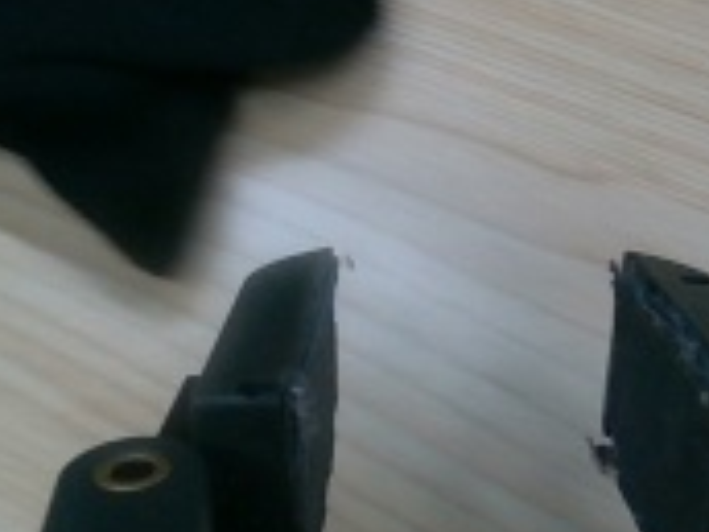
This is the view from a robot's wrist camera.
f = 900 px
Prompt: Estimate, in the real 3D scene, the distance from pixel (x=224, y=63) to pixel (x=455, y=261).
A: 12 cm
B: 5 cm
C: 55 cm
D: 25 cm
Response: B

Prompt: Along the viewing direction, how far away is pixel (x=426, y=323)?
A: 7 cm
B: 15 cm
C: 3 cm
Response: B

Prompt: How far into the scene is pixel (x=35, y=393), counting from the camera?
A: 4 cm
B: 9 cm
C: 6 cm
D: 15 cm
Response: D

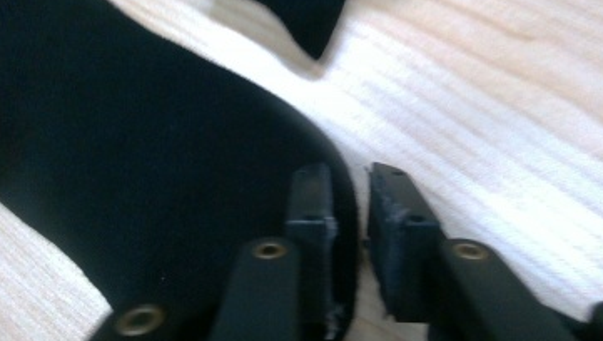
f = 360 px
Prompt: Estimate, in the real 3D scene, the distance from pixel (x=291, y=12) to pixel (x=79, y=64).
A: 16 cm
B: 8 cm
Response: B

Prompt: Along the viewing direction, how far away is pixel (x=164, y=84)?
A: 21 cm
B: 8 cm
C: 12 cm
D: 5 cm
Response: C

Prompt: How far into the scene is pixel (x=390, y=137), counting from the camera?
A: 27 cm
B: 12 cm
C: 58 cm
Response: B

